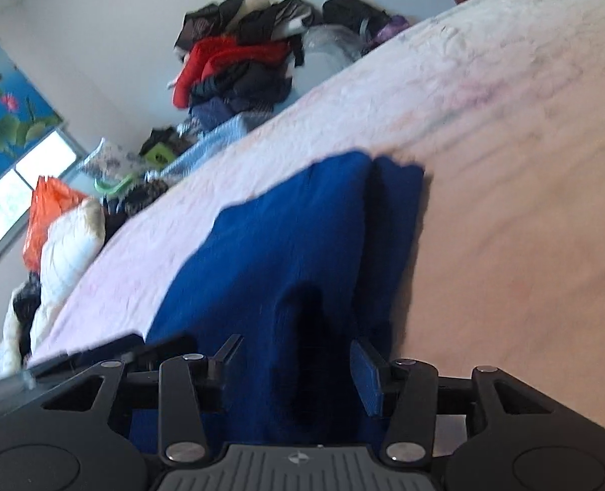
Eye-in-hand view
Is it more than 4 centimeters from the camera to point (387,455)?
yes
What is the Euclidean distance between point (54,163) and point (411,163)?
The distance is about 289.7 centimeters.
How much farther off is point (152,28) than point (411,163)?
About 200.7 centimeters further away.
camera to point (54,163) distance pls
The depth is 234.3 centimeters.
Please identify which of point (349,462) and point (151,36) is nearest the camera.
The closer one is point (349,462).
